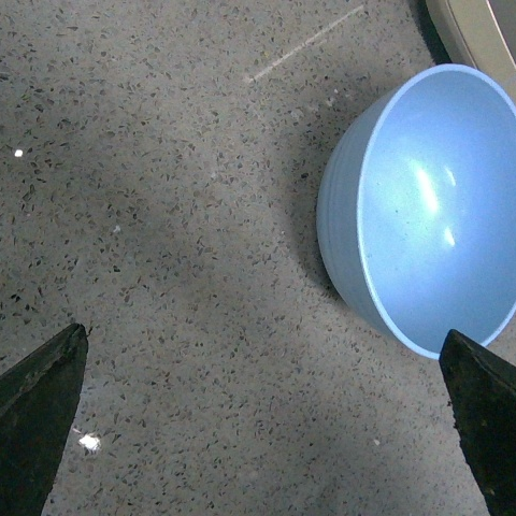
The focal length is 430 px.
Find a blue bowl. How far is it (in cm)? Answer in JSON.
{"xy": [428, 204], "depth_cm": 25.3}
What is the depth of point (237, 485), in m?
0.20
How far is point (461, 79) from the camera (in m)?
0.19
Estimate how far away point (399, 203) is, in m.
0.25
